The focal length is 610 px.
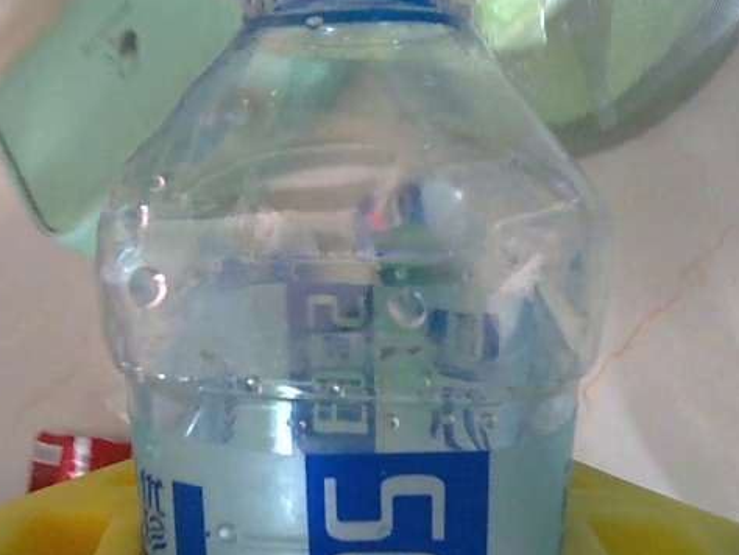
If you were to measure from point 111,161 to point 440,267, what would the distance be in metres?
0.38

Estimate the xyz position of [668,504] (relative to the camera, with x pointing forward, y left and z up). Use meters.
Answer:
(0.076, -0.036, -0.027)

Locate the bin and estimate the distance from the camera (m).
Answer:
[677,13], 0.254 m

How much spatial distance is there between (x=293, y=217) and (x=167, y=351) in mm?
20

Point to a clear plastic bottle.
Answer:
(350,293)

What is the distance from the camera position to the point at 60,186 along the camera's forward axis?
0.41 metres

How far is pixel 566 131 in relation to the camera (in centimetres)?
31.4

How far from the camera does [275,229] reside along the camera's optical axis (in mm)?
65

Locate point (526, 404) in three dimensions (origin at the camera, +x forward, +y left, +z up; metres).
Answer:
(0.064, -0.016, -0.013)

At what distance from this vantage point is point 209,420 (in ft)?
0.20

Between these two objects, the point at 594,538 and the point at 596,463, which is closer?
the point at 594,538

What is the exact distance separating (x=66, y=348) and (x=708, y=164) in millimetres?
472

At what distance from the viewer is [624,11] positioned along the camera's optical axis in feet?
0.78

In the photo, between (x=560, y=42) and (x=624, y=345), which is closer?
(x=560, y=42)

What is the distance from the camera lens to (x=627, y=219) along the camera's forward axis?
0.32 m

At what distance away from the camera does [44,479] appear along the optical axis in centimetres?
38.1

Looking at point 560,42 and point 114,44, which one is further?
point 114,44

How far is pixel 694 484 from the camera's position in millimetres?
275
